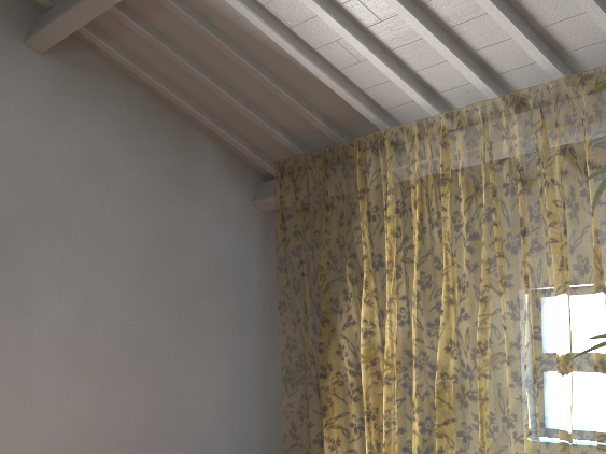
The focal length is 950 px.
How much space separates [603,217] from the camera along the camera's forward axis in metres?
12.9

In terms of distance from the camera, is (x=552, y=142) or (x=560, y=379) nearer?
(x=552, y=142)

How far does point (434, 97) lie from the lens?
220 inches

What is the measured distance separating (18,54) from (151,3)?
1014mm

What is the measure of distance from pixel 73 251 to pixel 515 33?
310 centimetres

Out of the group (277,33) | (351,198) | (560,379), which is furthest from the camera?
(560,379)

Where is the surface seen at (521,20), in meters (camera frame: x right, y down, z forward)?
(1.06, -1.00, 4.78)

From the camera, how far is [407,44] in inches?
208

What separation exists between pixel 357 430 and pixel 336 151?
15.9ft

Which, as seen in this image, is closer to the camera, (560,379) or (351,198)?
(351,198)

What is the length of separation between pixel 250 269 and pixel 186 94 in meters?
1.38

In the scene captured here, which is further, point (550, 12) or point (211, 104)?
point (211, 104)

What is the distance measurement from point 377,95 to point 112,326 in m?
2.30

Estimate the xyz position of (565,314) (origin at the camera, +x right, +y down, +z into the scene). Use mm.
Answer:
(5394, 1814, 19824)

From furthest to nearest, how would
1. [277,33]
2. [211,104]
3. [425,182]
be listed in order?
[425,182] > [211,104] > [277,33]

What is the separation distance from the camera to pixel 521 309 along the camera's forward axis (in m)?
13.8

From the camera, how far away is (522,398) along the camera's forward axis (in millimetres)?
13590

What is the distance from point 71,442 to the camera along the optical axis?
602cm

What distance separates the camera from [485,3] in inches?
184

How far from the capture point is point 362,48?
210 inches

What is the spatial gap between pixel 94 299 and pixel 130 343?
399 millimetres

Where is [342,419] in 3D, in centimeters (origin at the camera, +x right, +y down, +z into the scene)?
(69, 332, 1634)

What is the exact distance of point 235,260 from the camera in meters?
7.00
